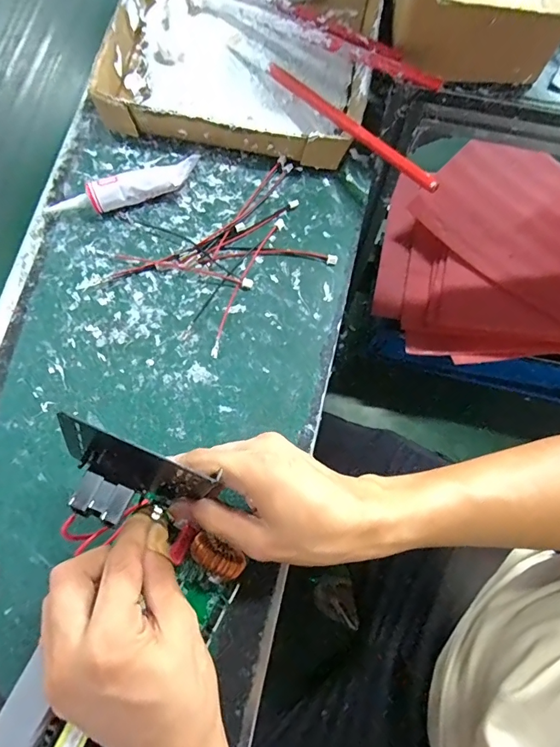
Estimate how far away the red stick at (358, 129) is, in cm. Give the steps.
Endpoints: (269, 69), (436, 188)
Real span ≈ 17.4 cm
Span in the image = √((436 - 269)² + (188 - 69)²) = 205 px
Focal length ≈ 430 px
Depth = focal length × real span / span in the image = 430 × 17.4 / 205 = 36.5 cm
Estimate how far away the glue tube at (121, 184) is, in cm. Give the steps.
Endpoints: (43, 212), (192, 171)
Real span ≈ 13.3 cm
Span in the image = √((192 - 43)² + (212 - 171)²) = 155 px
Depth = focal length × real span / span in the image = 430 × 13.3 / 155 = 36.9 cm
